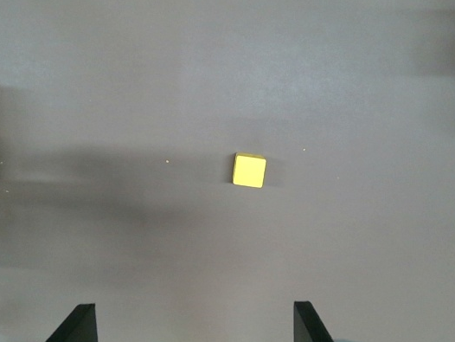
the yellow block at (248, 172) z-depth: 568 mm
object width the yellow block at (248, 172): 51 mm
